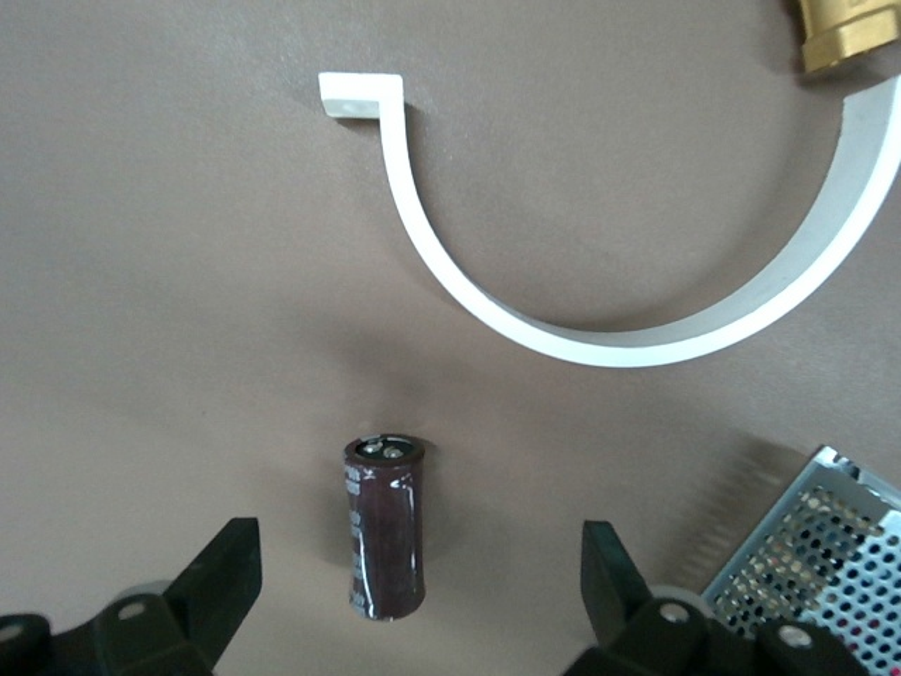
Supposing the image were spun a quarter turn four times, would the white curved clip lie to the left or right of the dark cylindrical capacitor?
Right
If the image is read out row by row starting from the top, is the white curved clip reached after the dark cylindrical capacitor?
No
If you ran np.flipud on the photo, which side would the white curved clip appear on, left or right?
Right
